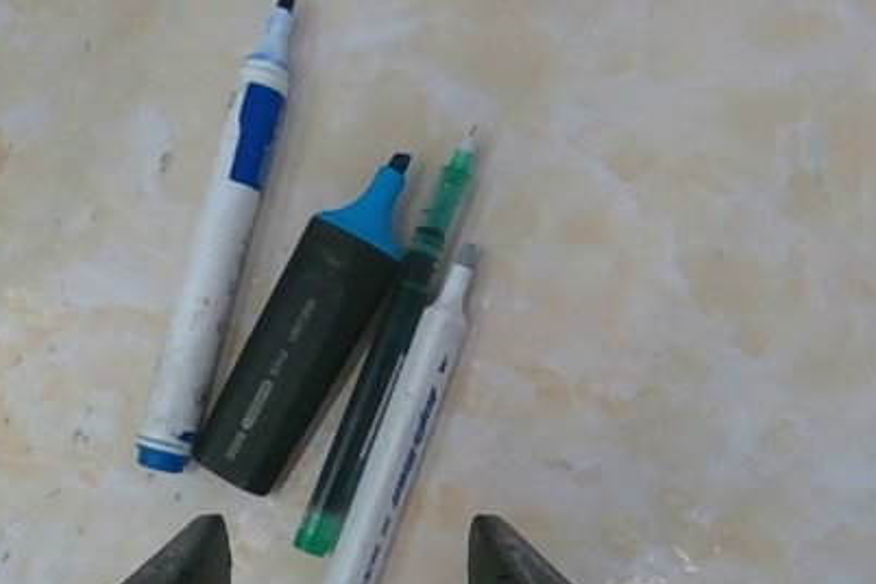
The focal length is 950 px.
1. Teleop here, how wide is the black highlighter located at [332, 286] so I can set the jaws? [m]
0.026 meters
2. How far is the black highlighter located at [332, 286] from the white pen located at [423, 380]? [m]
0.034 meters
3. Can you estimate how long the black highlighter located at [332, 286] is? [m]
0.099 meters
4. Please tell me the depth of the teal cap located at [365, 221] as seen from the camera. [m]
0.250 meters
